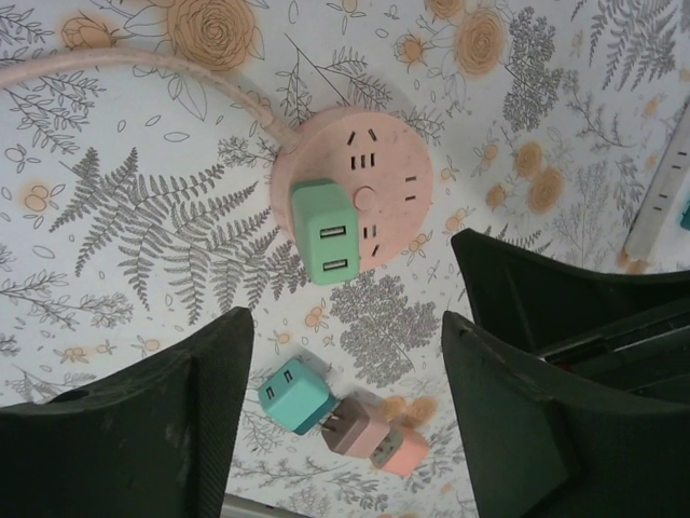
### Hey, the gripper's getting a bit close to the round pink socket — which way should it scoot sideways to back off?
left

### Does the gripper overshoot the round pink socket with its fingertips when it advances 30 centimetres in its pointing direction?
Yes.

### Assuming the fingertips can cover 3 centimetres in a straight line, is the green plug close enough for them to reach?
No.

